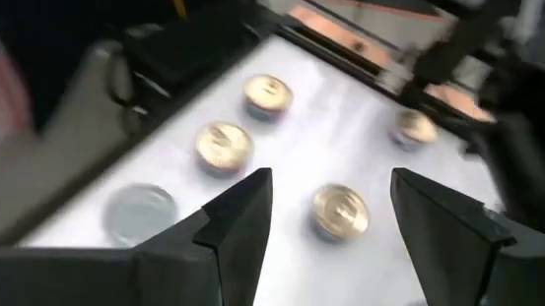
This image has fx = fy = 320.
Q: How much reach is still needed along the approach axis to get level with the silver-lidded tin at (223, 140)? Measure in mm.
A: 385 millimetres
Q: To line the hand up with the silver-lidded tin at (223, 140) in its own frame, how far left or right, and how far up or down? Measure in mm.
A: 141 millimetres left / 134 millimetres down
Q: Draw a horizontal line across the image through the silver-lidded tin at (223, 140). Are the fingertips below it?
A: yes
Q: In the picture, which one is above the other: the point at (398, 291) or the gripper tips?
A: the gripper tips
